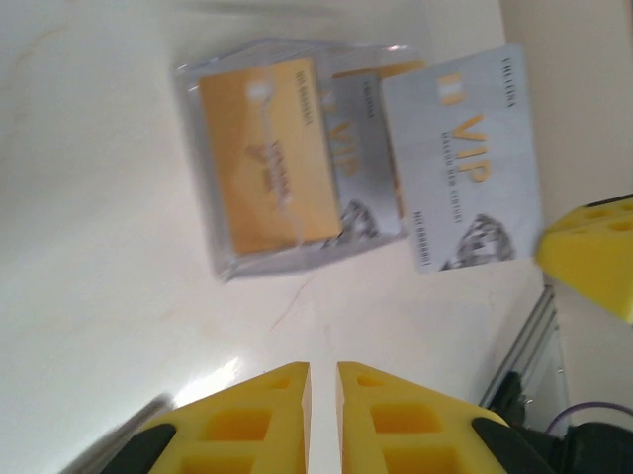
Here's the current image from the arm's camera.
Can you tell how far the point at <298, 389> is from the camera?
~7.5 centimeters

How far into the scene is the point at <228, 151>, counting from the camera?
~19.1 centimeters

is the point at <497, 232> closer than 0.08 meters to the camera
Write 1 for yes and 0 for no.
0

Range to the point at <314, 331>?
~24.3 centimeters

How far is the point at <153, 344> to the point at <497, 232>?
~15.8 centimeters

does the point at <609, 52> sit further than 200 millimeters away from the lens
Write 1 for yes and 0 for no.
1

